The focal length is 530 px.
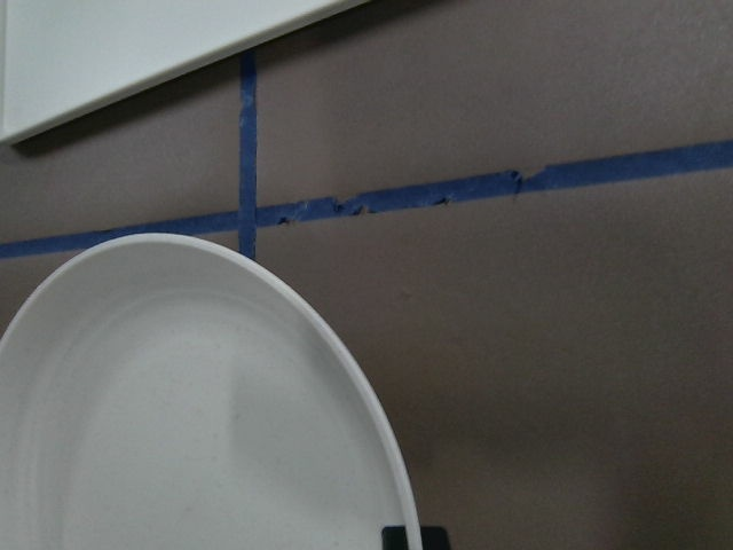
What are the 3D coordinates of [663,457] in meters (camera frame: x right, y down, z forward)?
(0.100, 0.062, 0.178)

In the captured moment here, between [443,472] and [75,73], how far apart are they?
0.31m

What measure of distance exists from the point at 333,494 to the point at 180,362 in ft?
0.26

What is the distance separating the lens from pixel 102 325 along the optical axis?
0.701ft

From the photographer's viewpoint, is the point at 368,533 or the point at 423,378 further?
the point at 423,378

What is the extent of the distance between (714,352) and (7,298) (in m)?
0.36

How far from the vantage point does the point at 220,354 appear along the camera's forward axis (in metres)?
0.20

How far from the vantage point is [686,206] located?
18.4cm

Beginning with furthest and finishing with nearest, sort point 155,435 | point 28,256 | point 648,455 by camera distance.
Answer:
point 28,256, point 155,435, point 648,455

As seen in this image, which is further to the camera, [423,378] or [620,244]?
[423,378]

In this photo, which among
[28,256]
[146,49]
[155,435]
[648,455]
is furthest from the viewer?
[28,256]

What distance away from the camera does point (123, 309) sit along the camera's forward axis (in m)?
0.21

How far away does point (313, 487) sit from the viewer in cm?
18.9

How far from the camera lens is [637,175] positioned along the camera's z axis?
0.19 meters

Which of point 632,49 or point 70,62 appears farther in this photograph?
point 70,62

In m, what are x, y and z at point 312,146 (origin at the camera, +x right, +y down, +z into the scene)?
(-0.026, -0.060, 0.248)

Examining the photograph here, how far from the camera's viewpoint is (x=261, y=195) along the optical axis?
0.839ft

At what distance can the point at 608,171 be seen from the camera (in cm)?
19.6

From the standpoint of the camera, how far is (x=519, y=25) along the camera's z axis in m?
0.22

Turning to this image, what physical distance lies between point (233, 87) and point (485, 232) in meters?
0.15

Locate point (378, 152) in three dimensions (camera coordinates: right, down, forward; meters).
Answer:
(0.005, -0.053, 0.234)

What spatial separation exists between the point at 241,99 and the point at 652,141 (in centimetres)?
18.8

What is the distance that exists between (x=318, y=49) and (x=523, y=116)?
10.5 centimetres
